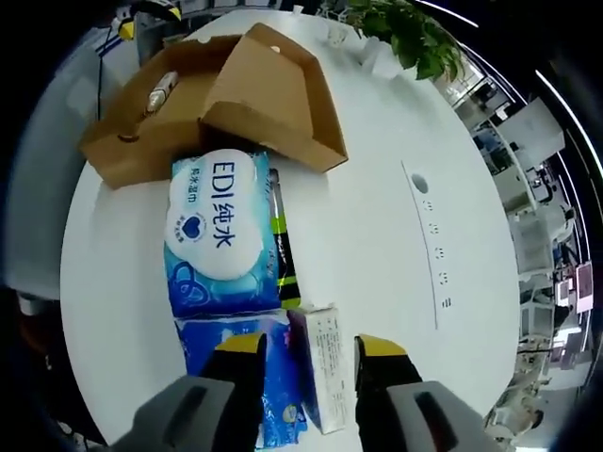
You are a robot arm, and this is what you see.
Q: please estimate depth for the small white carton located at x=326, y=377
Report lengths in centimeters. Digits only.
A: 12.6
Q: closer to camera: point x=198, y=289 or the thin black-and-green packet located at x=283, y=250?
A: point x=198, y=289
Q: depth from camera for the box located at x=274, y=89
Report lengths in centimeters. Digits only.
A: 21.7
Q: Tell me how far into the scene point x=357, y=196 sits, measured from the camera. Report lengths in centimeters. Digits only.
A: 25.5
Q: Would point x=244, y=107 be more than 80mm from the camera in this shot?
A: yes
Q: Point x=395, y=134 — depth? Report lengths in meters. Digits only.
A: 0.332
